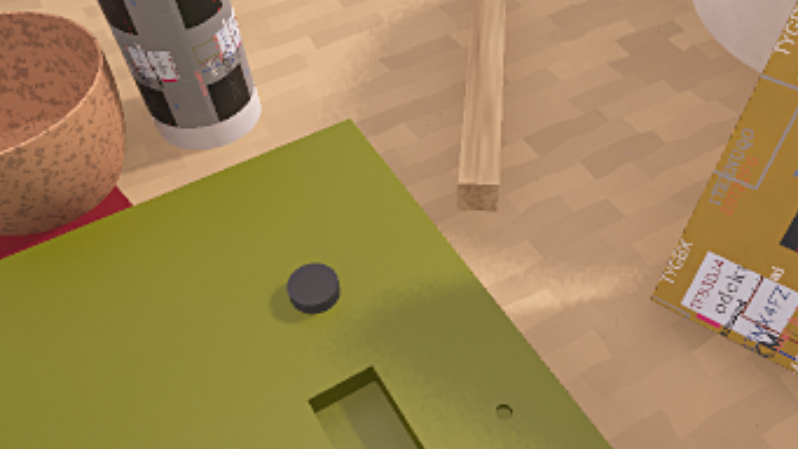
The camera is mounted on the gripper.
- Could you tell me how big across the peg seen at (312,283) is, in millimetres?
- 21 mm
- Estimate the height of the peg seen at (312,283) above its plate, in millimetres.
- 7 mm
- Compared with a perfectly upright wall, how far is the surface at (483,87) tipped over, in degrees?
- 90°
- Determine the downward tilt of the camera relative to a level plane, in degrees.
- 50°
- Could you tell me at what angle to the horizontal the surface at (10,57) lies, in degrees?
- 82°
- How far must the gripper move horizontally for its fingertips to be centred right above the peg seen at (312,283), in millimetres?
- 125 mm
